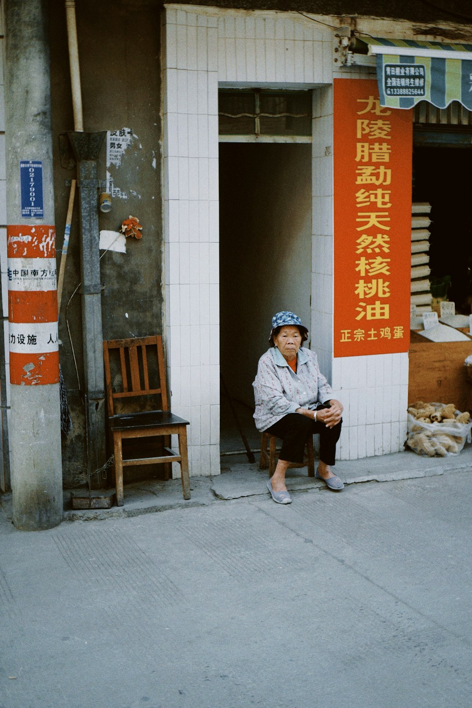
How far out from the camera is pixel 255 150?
26.4 ft

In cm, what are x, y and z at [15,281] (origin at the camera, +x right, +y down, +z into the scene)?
(-141, -47, 516)

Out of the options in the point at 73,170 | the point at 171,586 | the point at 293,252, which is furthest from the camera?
the point at 293,252

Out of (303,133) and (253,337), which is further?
(253,337)

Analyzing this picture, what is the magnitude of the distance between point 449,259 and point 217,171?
3385 millimetres

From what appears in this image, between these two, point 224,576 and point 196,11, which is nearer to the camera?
point 224,576

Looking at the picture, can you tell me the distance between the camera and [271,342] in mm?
6312

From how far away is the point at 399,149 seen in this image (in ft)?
22.1

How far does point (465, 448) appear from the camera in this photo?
7.33 meters

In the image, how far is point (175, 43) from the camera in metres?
5.93

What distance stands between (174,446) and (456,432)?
2.54 m

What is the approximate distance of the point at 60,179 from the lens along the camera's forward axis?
5.84 m

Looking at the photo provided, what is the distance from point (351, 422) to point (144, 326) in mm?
1953

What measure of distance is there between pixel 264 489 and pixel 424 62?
3.54 m

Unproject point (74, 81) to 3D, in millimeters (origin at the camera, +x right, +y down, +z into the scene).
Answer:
(-1128, -1903, 5609)

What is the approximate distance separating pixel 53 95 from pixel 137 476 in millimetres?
2933

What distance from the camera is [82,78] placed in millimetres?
5793

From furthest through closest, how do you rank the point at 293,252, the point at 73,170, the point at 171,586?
the point at 293,252, the point at 73,170, the point at 171,586

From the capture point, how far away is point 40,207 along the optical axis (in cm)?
515

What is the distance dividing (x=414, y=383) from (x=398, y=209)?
1.69m

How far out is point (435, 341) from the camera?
765cm

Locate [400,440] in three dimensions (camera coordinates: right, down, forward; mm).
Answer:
(1460, 770, 7129)
